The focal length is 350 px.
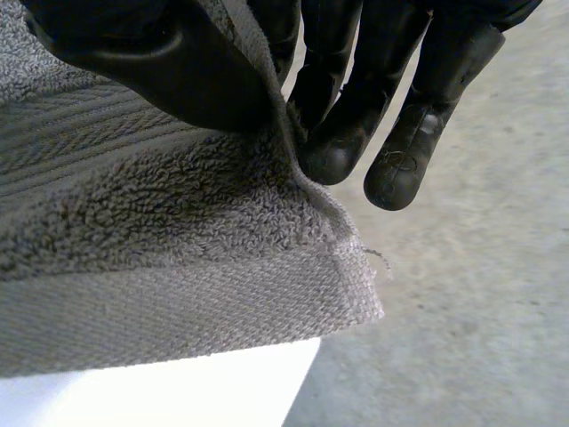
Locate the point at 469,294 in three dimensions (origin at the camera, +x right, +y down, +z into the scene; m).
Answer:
(0.332, 0.147, 0.613)

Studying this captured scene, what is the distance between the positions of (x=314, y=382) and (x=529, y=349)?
1.400 feet

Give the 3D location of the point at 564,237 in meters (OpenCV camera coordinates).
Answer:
(0.440, 0.041, 0.538)

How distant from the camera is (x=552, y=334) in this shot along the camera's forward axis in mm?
574

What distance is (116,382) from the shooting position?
0.334 meters

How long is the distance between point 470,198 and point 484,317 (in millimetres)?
214

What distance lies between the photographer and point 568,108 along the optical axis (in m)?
0.499

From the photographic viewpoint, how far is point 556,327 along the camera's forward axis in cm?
57.0

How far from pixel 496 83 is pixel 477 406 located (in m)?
0.578

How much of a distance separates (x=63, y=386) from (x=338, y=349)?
1.843 ft

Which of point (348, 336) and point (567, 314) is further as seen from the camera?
point (348, 336)

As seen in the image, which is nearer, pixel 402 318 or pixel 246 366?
pixel 246 366

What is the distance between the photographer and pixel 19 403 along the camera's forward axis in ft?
0.869

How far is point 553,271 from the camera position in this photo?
55.3 cm

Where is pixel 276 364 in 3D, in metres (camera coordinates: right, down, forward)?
(-0.009, 0.250, 0.567)

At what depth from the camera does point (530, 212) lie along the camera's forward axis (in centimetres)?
54.8

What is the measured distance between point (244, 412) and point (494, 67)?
2.031ft

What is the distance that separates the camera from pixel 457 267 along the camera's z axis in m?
0.612

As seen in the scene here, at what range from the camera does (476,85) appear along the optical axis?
540mm

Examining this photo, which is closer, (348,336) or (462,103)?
(462,103)

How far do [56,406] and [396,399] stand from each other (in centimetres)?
64.4
